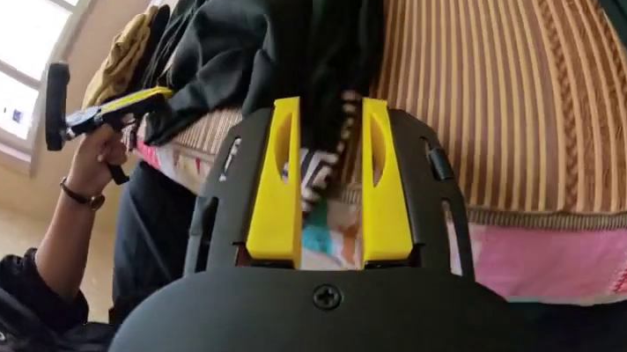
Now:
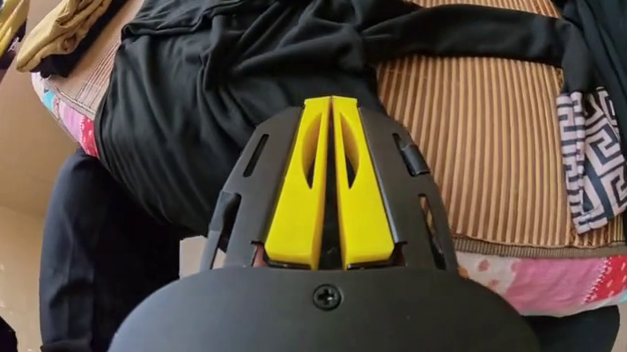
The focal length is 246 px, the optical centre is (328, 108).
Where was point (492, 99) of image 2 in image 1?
[446, 39]
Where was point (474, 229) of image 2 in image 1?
hidden
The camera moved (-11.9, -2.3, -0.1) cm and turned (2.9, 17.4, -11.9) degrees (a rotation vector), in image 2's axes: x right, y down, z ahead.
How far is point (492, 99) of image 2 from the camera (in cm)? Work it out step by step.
Match in image 1: (446, 39)
Lens distortion: too large to triangulate
Depth ≈ 21.7 cm
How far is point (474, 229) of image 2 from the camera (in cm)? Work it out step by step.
Match in image 1: hidden, so can't triangulate
Depth ≈ 16.7 cm
